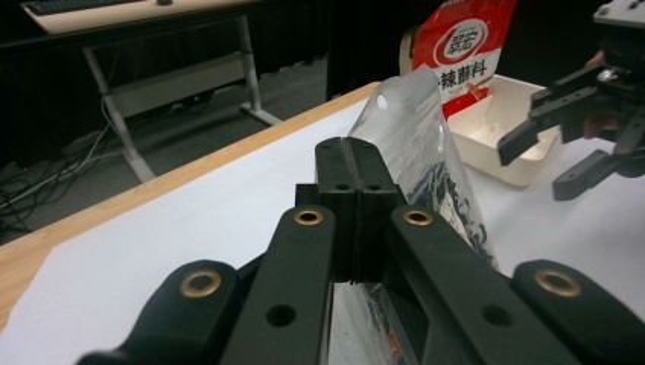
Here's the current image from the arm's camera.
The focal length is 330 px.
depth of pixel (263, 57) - 256 cm
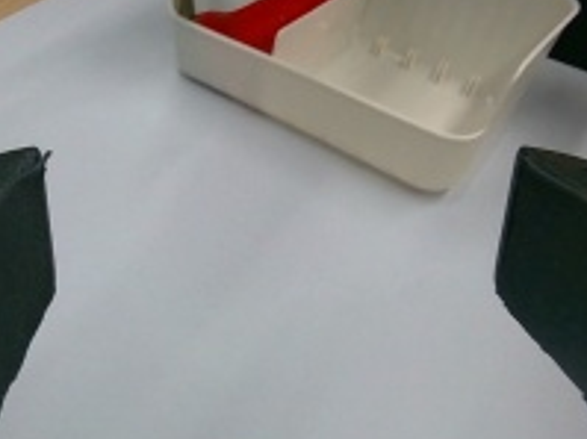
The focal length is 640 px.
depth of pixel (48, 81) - 43 cm
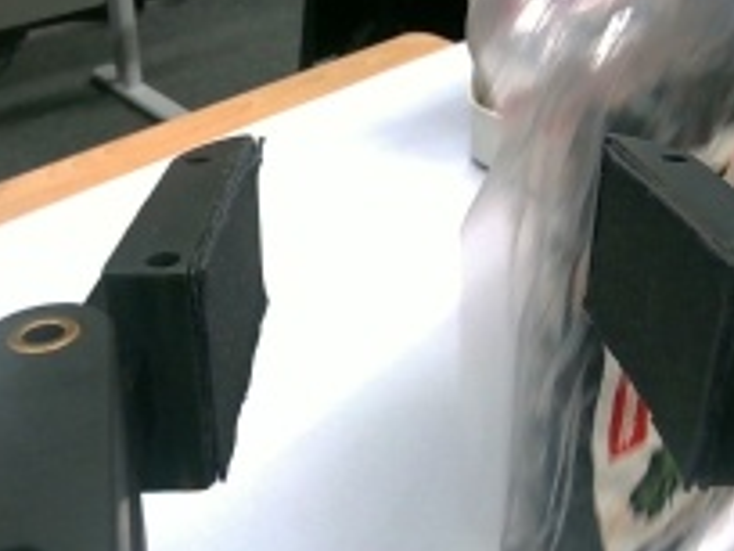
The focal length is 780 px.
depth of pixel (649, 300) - 10 cm
